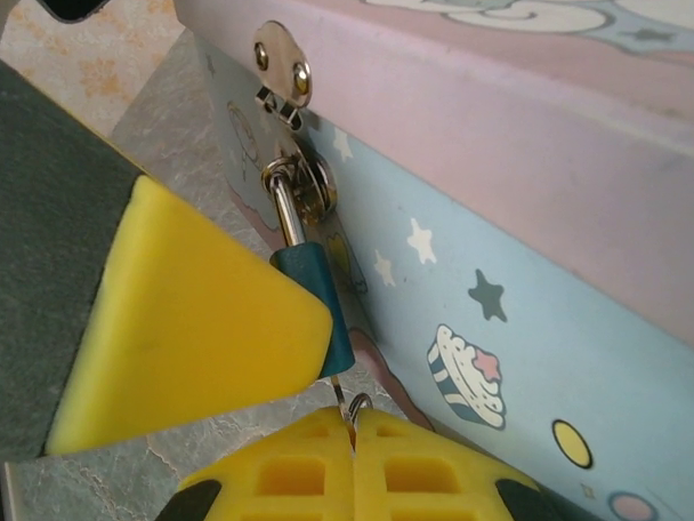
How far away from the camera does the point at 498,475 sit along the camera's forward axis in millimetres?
64

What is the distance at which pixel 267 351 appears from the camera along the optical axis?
67mm

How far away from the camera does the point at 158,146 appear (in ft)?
1.513

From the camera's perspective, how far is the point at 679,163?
33mm

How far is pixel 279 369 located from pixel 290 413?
0.518ft

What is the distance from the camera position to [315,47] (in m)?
0.066

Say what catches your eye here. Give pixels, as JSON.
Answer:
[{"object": "key", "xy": [355, 406]}]

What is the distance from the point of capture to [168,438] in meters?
0.259

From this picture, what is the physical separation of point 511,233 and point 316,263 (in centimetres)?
4.3

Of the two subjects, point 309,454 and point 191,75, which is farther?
point 191,75

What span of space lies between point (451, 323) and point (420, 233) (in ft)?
0.048

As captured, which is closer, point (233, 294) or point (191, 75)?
point (233, 294)

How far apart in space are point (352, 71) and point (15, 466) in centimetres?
42.5

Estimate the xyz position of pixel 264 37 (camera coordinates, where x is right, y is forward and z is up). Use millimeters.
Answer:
(-15, 79, 39)

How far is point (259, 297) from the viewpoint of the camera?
65 mm

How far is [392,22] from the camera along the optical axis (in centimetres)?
5.4

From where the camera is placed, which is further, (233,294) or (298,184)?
(298,184)

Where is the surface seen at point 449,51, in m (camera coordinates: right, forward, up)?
(0.011, 0.045, 0.021)
